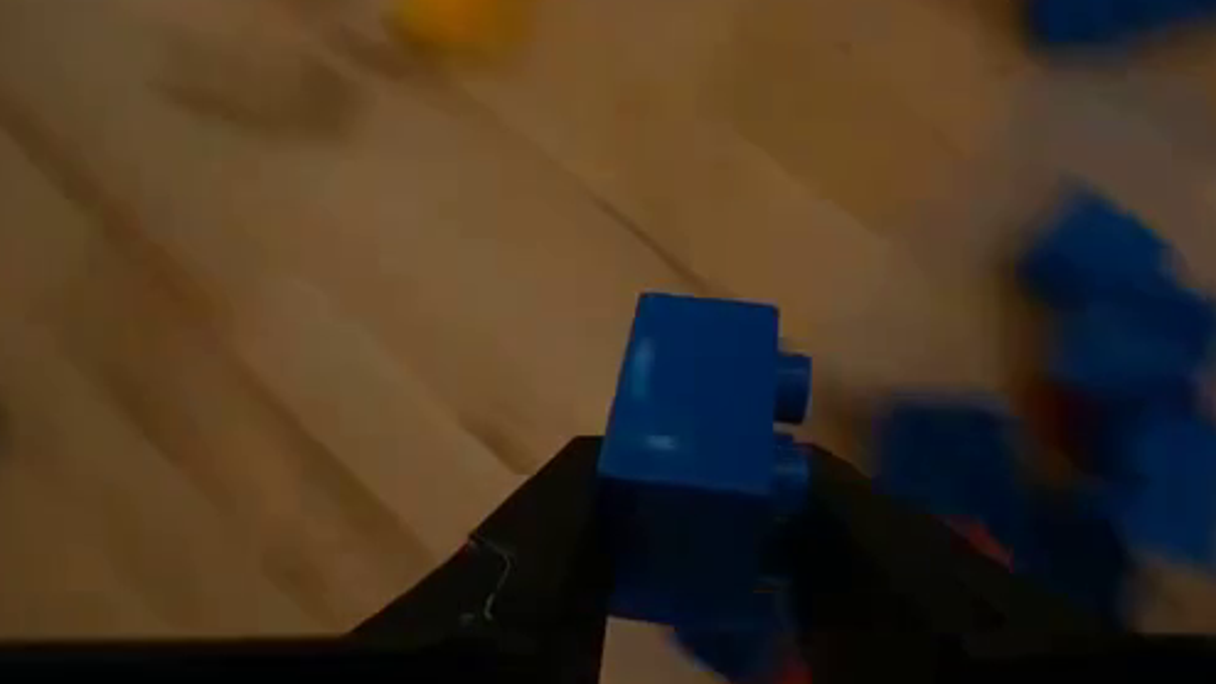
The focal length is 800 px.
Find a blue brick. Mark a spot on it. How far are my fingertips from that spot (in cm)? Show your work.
Where the fingertips would meet: pixel (699, 468), depth ≈ 10.9 cm
Blue brick: pixel (700, 466), depth ≈ 8.9 cm
Ahead = object depth - fingertip depth = 8.9 - 10.9 = -2.0 cm
Right of the fingertips ≈ -0.2 cm
Down from the fingertips ≈ -0.4 cm
Total distance = √(ahead² + right² + down²) = √((-2.0)² + (-0.2)² + (-0.4)²) = 2.0 cm
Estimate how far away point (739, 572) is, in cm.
9.6
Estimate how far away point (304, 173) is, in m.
0.307
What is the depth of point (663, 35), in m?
0.280
